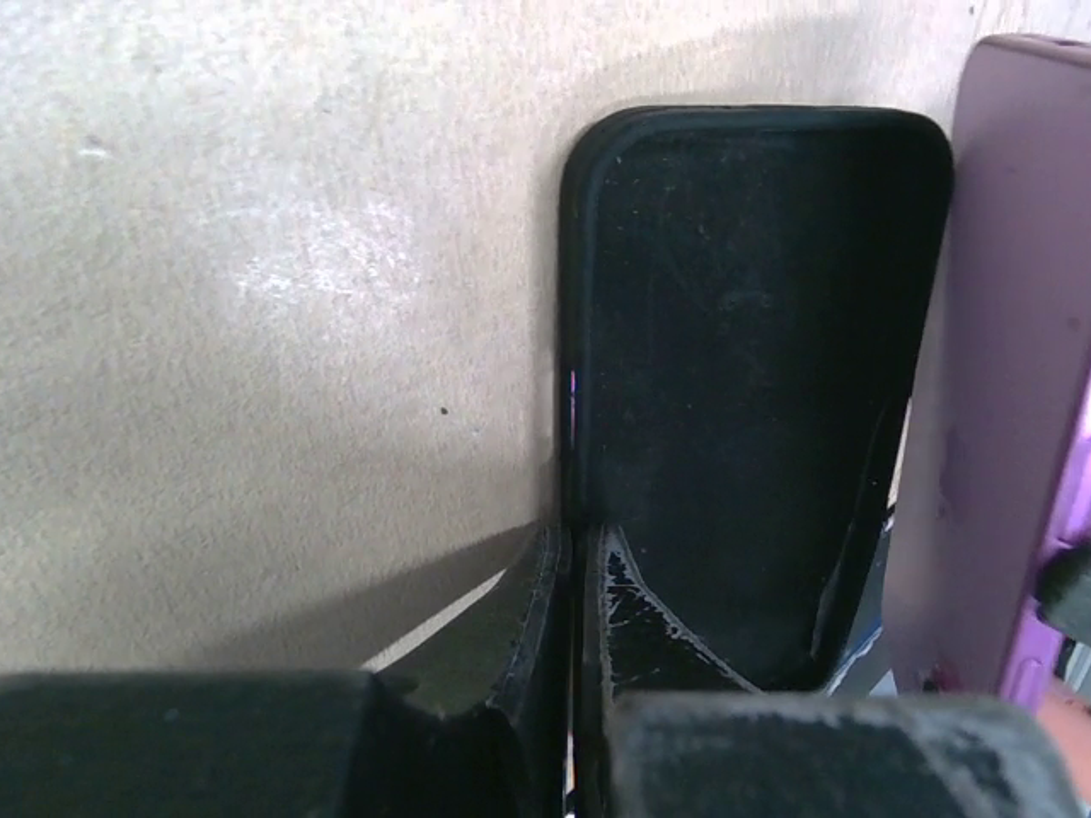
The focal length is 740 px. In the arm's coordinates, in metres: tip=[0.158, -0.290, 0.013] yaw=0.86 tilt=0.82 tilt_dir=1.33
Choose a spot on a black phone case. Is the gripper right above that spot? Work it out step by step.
Black phone case: at (750, 220)
Spot straight below the gripper: (552, 520)
Error right in the image ≈ 0.036 m
Error up in the image ≈ 0.060 m
Image right, in the arm's axes = (cos(yaw), sin(yaw)) = (cos(0.86), sin(0.86)) = (0.652, 0.758)
Image up, in the arm's axes = (-sin(yaw), cos(yaw)) = (-0.758, 0.652)
Move = error right × image right + error up × image up = 0.036 × (0.652, 0.758) + 0.060 × (-0.758, 0.652) = (-0.022, 0.066) m
Goal = tip + move = (0.158, -0.290) + (-0.022, 0.066) = (0.136, -0.224) m
Length of the move = √((-0.022)² + 0.066²) = 0.070 m
Lined up (within 0.02 m)? 0.070 ≥ 0.02, so no
